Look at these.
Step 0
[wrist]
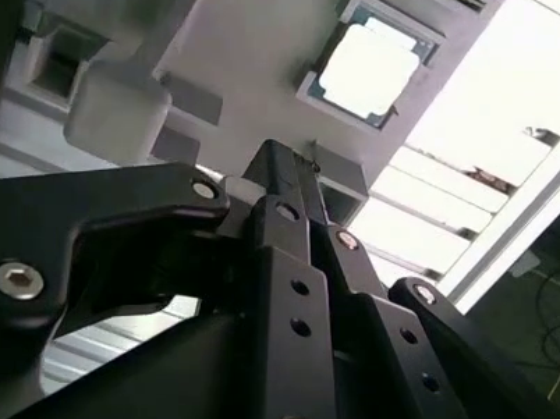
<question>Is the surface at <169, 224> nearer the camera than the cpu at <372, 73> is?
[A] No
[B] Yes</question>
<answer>B</answer>
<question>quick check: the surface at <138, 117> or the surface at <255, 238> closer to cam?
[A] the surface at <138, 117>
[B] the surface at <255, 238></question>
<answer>B</answer>
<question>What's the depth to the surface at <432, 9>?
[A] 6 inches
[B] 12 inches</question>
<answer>B</answer>
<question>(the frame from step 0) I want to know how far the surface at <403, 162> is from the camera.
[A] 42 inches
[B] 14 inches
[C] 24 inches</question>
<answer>B</answer>
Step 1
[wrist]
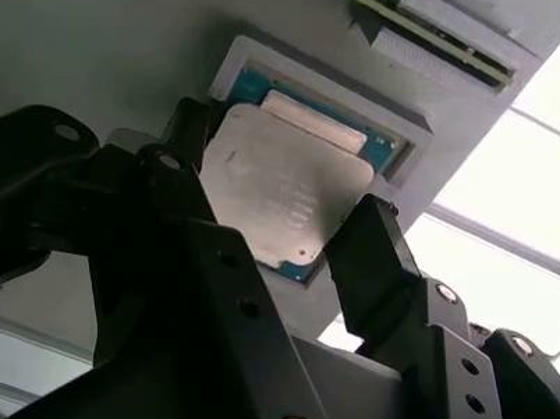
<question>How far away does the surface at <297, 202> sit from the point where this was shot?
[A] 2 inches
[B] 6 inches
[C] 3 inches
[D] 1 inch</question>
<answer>B</answer>
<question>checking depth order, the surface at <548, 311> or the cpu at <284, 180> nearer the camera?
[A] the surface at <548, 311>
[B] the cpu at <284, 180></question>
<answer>B</answer>
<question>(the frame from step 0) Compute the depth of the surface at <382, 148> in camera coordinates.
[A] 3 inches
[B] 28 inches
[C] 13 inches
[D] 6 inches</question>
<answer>C</answer>
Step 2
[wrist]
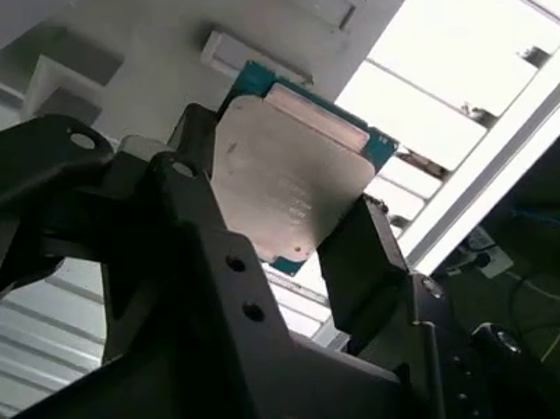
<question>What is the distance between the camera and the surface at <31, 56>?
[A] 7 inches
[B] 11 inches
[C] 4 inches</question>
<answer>B</answer>
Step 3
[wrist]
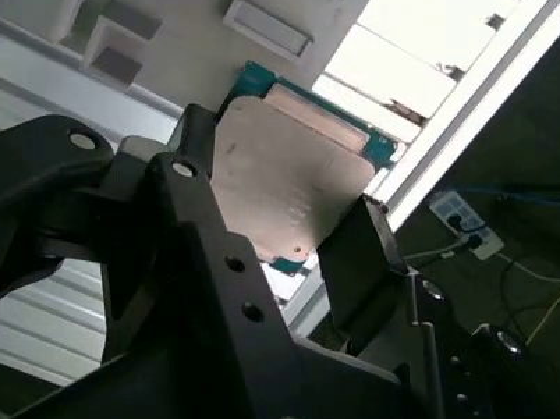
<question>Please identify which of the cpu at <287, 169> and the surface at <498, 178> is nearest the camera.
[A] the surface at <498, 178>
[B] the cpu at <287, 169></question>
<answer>B</answer>
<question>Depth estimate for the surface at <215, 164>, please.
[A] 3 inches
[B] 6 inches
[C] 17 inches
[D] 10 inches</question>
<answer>B</answer>
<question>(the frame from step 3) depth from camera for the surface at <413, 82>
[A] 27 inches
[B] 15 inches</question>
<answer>B</answer>
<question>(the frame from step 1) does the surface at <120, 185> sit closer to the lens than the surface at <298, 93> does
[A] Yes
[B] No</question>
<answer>A</answer>
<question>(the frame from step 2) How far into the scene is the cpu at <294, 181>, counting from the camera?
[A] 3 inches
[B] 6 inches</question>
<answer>B</answer>
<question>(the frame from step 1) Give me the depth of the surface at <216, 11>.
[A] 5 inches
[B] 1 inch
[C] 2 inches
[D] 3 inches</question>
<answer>A</answer>
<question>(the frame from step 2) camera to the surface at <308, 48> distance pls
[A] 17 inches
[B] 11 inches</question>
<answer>B</answer>
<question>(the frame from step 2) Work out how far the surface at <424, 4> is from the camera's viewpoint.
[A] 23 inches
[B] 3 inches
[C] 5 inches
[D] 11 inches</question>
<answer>D</answer>
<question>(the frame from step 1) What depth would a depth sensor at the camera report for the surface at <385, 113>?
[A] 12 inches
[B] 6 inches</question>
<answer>B</answer>
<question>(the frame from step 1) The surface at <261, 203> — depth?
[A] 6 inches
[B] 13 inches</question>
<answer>A</answer>
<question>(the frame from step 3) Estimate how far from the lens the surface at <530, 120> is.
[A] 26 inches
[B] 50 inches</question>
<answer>B</answer>
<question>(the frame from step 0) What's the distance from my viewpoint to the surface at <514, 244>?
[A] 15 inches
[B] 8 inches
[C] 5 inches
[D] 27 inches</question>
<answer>A</answer>
